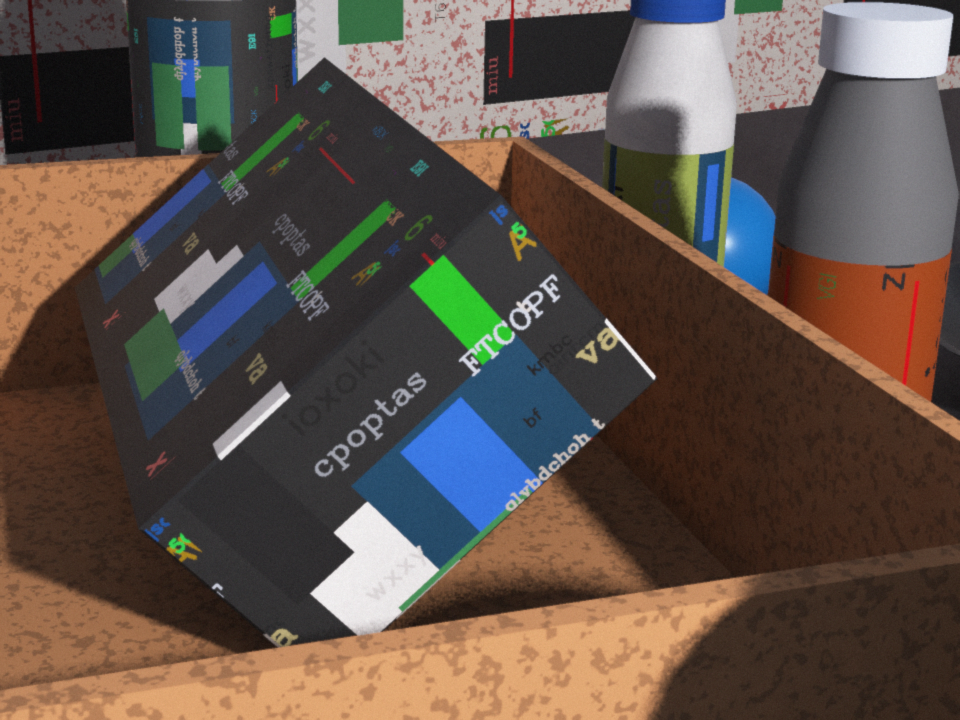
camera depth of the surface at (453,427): 32 cm.
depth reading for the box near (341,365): 31 cm.
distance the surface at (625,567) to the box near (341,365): 11 cm.
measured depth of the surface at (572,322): 32 cm.
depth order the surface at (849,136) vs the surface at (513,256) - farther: The surface at (849,136).
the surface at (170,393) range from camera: 35 cm.
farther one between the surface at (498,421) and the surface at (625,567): The surface at (625,567).
